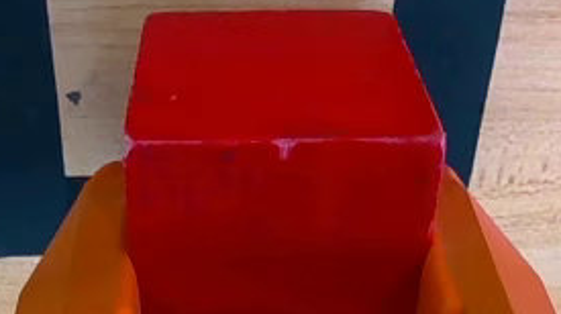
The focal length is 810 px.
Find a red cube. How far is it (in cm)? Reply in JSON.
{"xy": [288, 139], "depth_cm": 10.1}
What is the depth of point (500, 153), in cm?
15.9
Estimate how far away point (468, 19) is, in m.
0.145
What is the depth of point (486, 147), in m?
0.159
